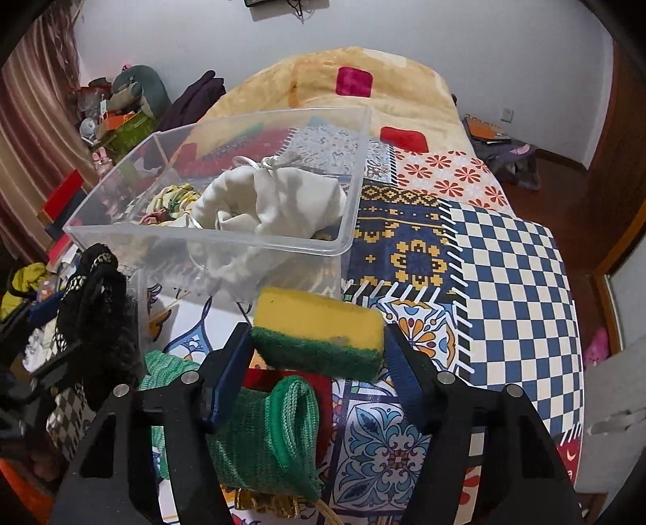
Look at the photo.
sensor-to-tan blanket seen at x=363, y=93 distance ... 46.8 cm
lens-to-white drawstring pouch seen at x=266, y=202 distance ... 12.3 cm
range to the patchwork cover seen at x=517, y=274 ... 14.9 cm
